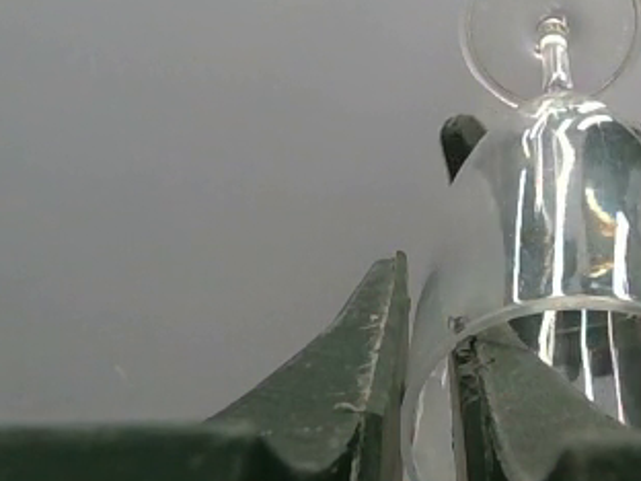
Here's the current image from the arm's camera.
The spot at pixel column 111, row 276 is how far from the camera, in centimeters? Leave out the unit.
74.9
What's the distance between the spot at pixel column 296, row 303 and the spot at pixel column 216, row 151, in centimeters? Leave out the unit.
23.2
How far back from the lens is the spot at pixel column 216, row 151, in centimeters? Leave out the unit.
78.6
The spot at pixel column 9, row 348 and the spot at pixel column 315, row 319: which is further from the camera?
spot at pixel column 315, row 319
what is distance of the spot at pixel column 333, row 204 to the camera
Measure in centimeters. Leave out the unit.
93.2
